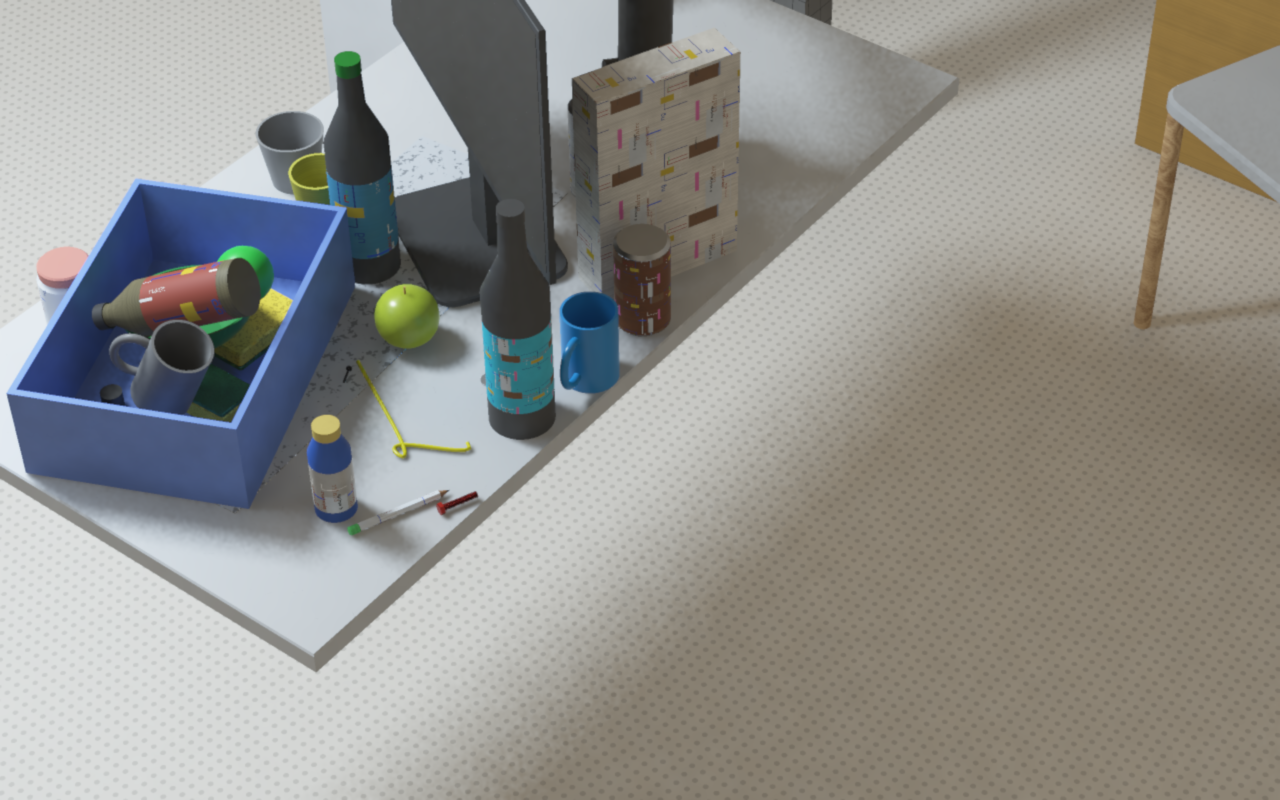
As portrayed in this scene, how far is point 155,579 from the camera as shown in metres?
3.789

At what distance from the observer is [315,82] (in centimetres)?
469.7

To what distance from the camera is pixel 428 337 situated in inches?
115.47

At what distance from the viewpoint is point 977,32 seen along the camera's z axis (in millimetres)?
4792

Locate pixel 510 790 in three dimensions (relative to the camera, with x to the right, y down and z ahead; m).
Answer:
(-0.177, 0.535, 3.494)

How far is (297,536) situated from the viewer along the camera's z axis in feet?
8.989

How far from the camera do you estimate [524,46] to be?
264.5 cm

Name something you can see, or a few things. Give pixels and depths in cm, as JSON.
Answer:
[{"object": "box", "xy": [658, 153], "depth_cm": 290.9}, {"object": "mug", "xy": [167, 366], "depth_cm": 274.1}]

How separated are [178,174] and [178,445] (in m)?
1.860

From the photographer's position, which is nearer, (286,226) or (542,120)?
(542,120)

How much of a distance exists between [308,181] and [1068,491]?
1.397m

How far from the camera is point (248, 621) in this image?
8.739 ft

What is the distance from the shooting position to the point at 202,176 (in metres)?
4.496

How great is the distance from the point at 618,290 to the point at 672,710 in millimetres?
870

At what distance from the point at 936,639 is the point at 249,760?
994 millimetres

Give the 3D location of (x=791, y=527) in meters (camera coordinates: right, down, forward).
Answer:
(0.229, 0.193, 3.854)
